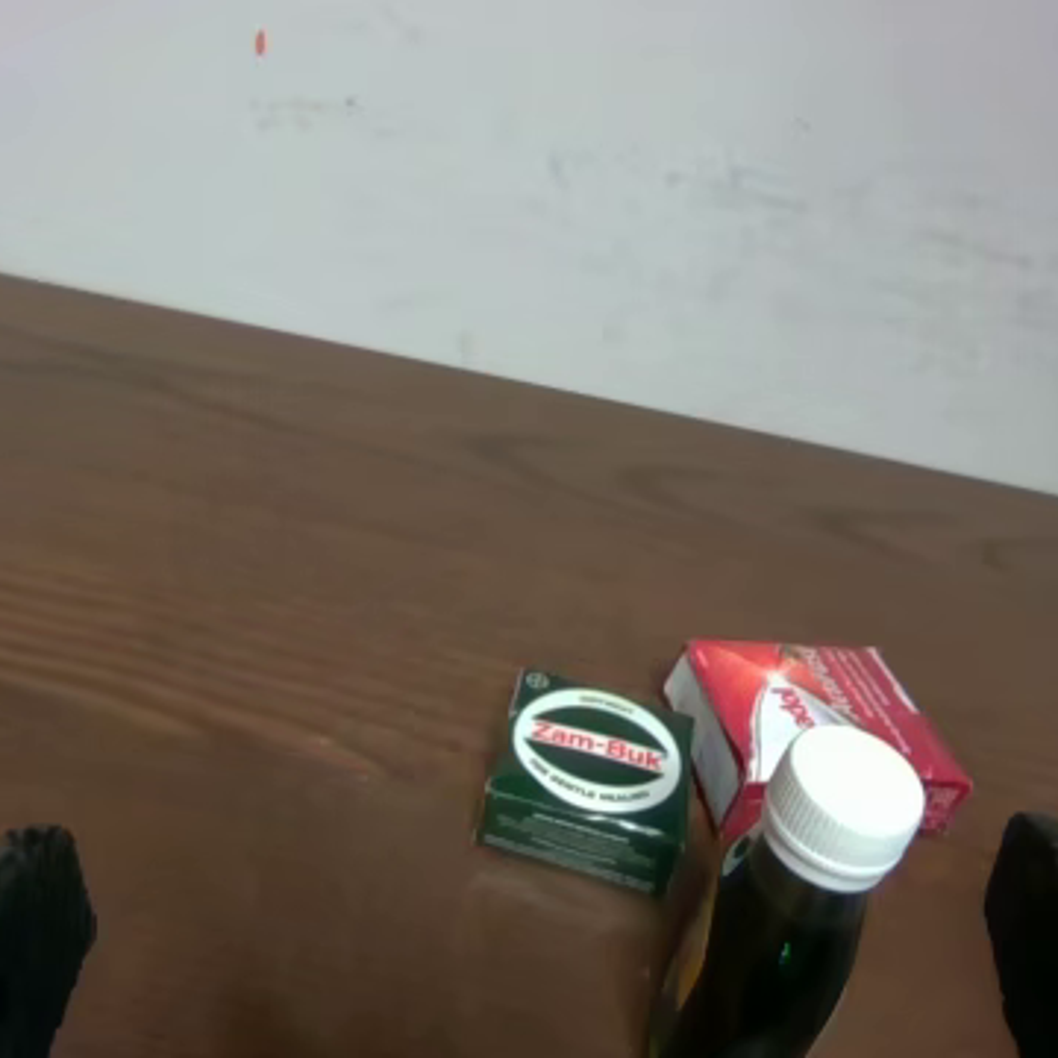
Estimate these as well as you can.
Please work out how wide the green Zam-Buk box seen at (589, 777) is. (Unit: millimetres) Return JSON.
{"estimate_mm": 59}
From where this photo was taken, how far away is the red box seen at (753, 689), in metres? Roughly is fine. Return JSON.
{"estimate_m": 0.34}
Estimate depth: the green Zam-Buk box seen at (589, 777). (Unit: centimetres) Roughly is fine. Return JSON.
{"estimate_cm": 30}
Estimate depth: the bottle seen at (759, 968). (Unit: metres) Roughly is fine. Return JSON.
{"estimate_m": 0.20}
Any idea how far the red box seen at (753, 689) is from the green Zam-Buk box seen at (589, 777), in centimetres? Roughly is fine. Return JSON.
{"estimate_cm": 7}
